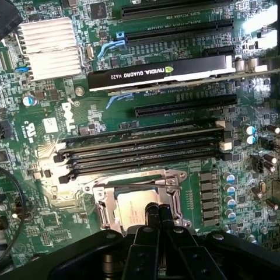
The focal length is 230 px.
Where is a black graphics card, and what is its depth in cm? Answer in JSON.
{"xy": [164, 73], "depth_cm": 13.3}
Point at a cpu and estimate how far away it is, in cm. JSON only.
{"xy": [130, 206], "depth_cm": 22.4}
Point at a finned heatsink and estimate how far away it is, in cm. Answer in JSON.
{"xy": [50, 46], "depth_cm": 18.4}
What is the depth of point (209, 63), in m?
0.132
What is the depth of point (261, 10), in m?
0.190
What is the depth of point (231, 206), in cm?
23.3
